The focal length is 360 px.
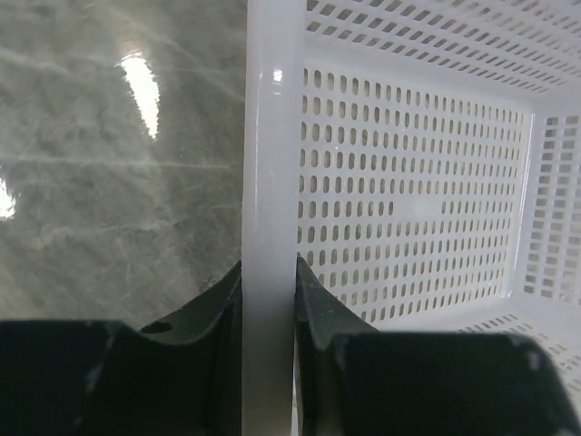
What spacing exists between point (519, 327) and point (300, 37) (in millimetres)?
298

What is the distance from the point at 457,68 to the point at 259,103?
0.19m

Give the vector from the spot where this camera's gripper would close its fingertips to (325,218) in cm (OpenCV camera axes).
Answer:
(2.8, -1.9, 6.5)

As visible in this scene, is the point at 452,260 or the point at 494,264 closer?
the point at 452,260

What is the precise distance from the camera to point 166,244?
210 millimetres

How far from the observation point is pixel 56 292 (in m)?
0.19

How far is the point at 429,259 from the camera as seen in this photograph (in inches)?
10.44

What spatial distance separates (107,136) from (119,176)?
0.84 inches

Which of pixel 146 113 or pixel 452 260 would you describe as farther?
pixel 452 260

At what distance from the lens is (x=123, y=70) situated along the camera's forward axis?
0.18 meters

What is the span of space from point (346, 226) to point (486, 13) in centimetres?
13.3

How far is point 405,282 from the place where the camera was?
256 mm

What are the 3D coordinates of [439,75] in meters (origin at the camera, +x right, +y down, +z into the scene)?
(0.101, -0.097, 0.236)

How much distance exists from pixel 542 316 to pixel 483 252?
0.240 ft

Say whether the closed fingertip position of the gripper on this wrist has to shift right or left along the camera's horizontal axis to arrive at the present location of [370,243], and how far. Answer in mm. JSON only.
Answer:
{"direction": "right", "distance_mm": 60}

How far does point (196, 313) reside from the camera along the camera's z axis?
0.278ft

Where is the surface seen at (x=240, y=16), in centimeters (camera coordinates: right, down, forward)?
(-2.8, -11.7, 20.2)

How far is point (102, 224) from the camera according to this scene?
193 millimetres

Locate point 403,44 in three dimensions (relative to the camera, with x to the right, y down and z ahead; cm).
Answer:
(6.4, -9.9, 19.8)

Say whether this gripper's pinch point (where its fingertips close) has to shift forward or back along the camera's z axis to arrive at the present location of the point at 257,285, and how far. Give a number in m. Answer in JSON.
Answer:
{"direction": "back", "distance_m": 0.048}

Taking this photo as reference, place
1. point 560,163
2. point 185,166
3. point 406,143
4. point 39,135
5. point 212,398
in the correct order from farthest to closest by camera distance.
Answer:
point 560,163 > point 406,143 > point 185,166 > point 39,135 > point 212,398

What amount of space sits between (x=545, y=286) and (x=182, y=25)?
0.34 metres

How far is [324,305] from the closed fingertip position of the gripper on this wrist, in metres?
0.06

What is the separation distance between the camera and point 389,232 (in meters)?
0.24

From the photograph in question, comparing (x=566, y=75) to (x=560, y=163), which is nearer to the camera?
(x=566, y=75)

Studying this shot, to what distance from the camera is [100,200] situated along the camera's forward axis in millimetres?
190

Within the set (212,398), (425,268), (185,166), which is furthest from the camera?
(425,268)
